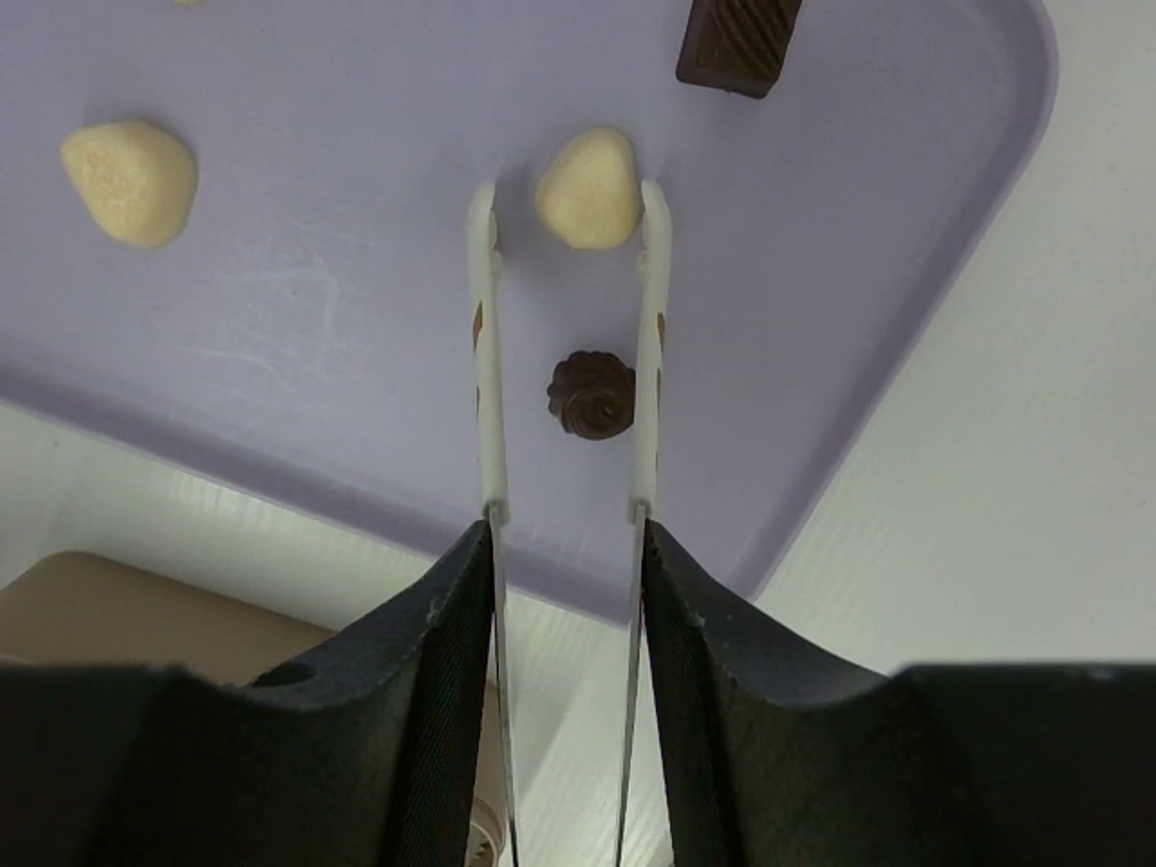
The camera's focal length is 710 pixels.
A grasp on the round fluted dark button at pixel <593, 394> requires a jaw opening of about 3 cm.
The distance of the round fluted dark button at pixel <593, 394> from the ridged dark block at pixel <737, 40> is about 10 cm.
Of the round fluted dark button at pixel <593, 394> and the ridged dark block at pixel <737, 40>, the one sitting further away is the round fluted dark button.
